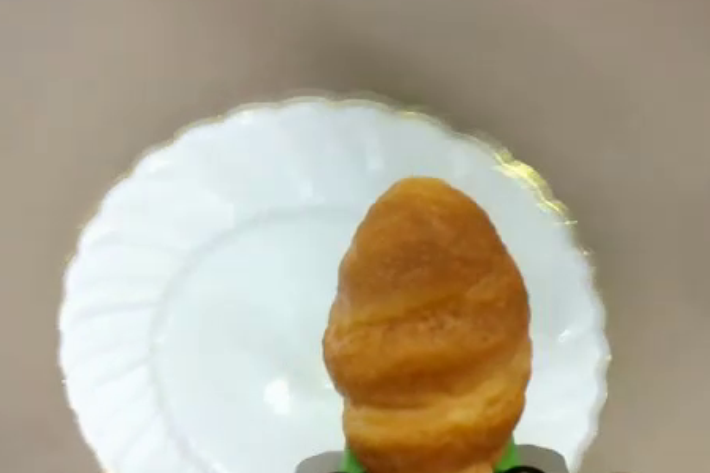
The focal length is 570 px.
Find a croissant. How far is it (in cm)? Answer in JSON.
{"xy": [426, 341], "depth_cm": 9.9}
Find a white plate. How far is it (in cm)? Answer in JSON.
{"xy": [202, 276], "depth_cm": 20.2}
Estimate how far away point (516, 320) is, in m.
0.11
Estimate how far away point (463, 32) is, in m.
0.18
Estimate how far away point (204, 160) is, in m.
0.18
